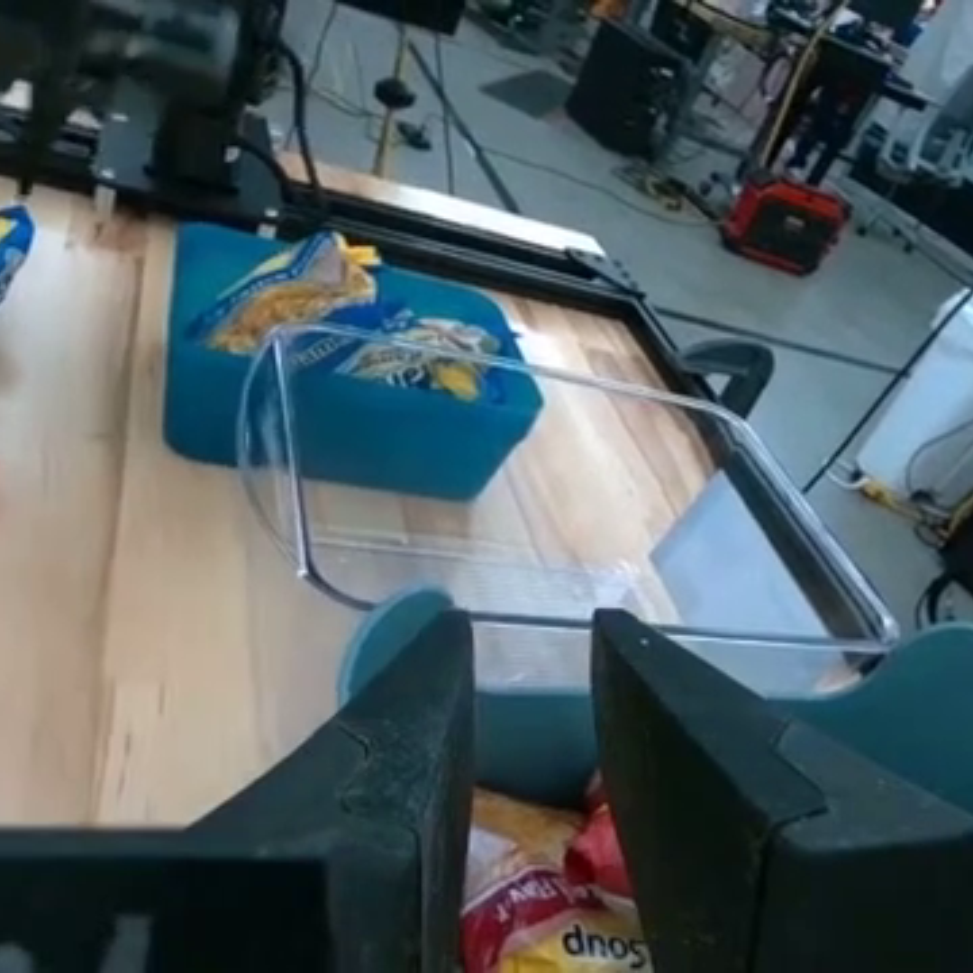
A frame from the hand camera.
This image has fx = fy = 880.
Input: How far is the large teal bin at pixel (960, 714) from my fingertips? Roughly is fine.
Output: 28 cm
